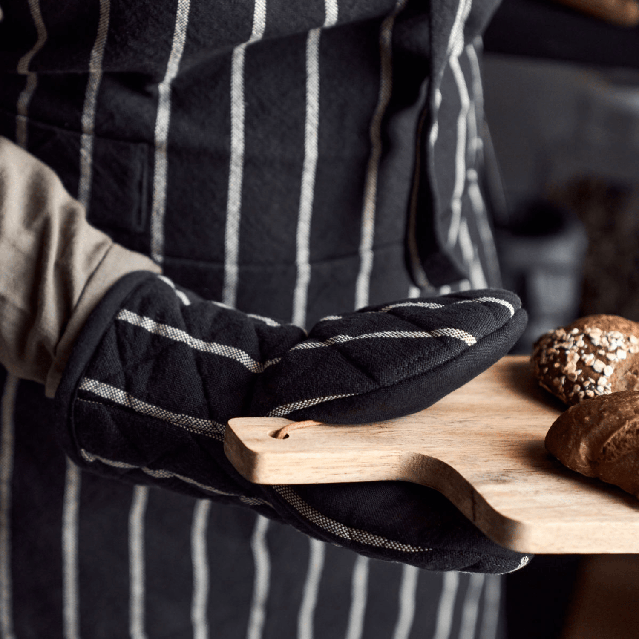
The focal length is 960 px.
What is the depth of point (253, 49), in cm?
63.6
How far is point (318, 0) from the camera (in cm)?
59.6
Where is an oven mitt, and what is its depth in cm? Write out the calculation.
Pixel: (279, 370)
Edge pixels: (65, 374), (525, 556)
Size in the image = sqrt((525 - 65)^2 + (556 - 374)^2) = 495 px
True size ≈ 29.0 cm
Distance from the camera = focal length * true size / size in the image = 960 * 29.0 / 495 = 56.2 cm
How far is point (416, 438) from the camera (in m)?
0.529
